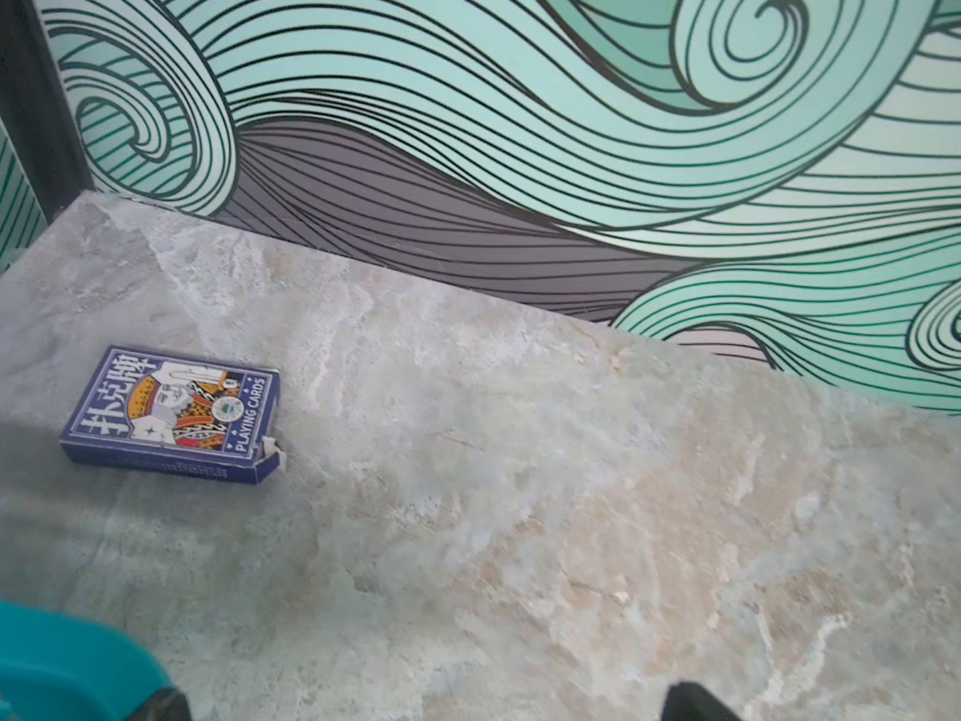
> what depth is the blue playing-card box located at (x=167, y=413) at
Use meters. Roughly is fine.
0.24 meters
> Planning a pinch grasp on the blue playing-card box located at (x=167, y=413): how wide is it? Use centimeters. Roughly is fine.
6 centimeters
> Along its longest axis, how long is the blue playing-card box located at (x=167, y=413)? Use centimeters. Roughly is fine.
9 centimeters
